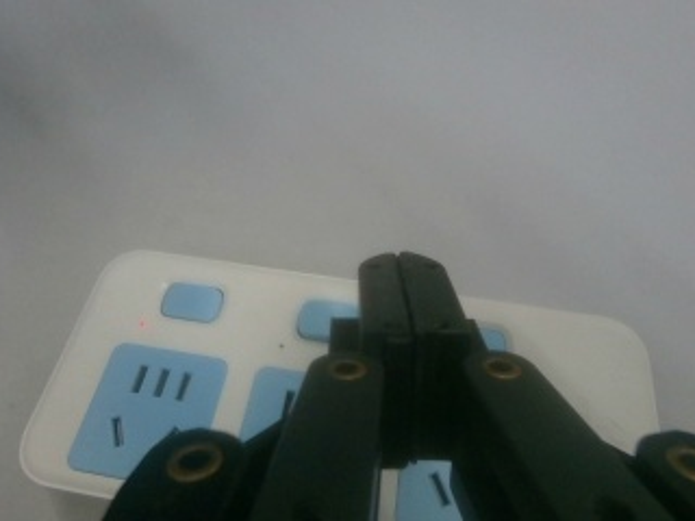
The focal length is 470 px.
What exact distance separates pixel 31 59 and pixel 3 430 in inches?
7.45

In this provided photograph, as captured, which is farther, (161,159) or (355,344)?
(161,159)

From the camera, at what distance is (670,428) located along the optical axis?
15.1 cm

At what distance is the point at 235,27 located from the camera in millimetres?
255

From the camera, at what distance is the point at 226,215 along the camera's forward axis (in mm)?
194

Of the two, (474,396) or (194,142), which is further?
(194,142)

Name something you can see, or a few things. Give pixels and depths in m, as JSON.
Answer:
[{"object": "strip", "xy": [142, 372], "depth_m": 0.132}]

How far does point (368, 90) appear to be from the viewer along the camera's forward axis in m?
0.230

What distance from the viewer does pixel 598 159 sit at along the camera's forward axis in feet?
0.681

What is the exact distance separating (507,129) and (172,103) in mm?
159

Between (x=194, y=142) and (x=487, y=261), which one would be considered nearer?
(x=487, y=261)

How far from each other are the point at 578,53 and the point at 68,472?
27.9cm

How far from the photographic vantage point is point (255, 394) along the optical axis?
0.128m

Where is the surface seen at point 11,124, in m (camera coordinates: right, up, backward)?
(-0.156, 0.063, -0.221)

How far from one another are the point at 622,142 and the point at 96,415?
23.1 cm

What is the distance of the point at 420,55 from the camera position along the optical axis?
0.796ft

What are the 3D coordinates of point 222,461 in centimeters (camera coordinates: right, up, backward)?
(-1.5, -2.4, -5.7)

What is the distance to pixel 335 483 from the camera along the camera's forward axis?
50 mm
